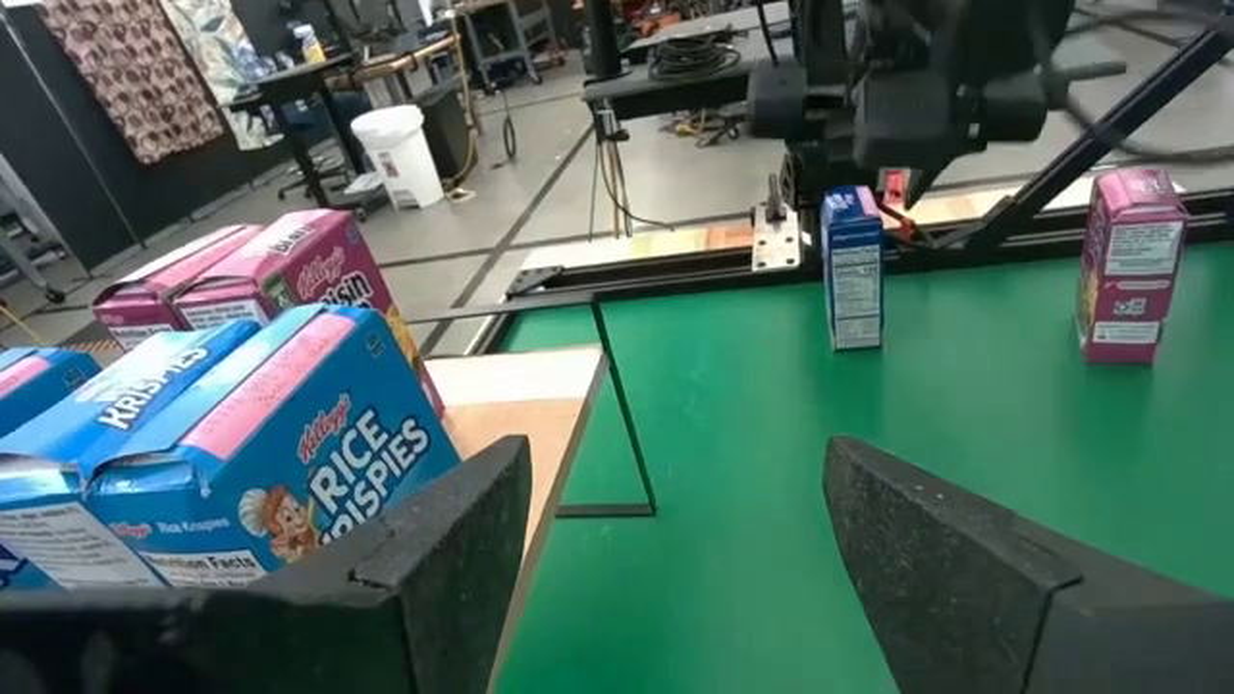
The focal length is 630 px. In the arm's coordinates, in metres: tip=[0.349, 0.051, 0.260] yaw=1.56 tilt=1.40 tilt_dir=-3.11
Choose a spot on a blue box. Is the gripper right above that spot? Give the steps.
Blue box: pixel (83, 430)
Going straight down, the gripper lands: below the image
Error right in the image: about -0.144 m
Error up in the image: about 0.035 m
Image right, in the arm's axes = (cos(yaw), sin(yaw)) = (cos(1.56), sin(1.56)) = (0.011, 1.000)
Image up, in the arm's axes = (-sin(yaw), cos(yaw)) = (-1.000, 0.011)
Move = error right * image right + error up * image up = -0.144 * (0.011, 1.000) + 0.035 * (-1.000, 0.011) = (-0.037, -0.144) m
Target = tip + move = (0.349, 0.051) + (-0.037, -0.144) = (0.312, -0.093) m
Length of the move = sqrt((-0.037)^2 + (-0.144)^2) = 0.149 m
Lined up (within 0.02 m)? 0.149 >= 0.02, so no
